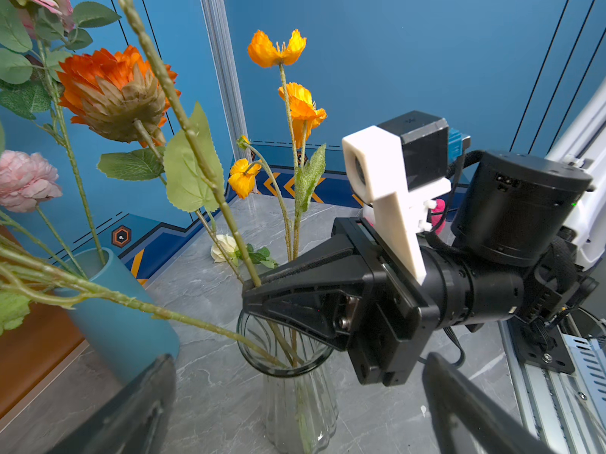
[INFO] point (439,437) range from camera: 0.09 m
[INFO] d(point (439,437), point (194,193)): 0.24 m
[INFO] far object point (194,193) vs point (302,431): point (302,431)
[INFO] d(point (39,159), point (555,130)): 0.93 m
[INFO] nearer to lens (point (416,118) / point (555,130)): point (416,118)
[INFO] range to point (39,159): 0.31 m
[INFO] viewer distance to point (427,286): 0.17 m
